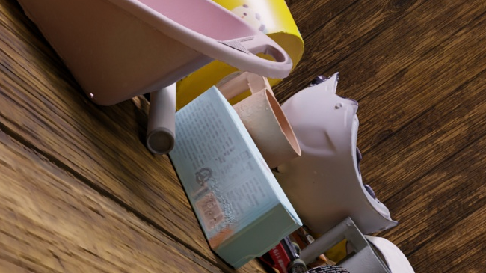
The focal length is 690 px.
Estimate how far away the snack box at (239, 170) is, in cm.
65.5
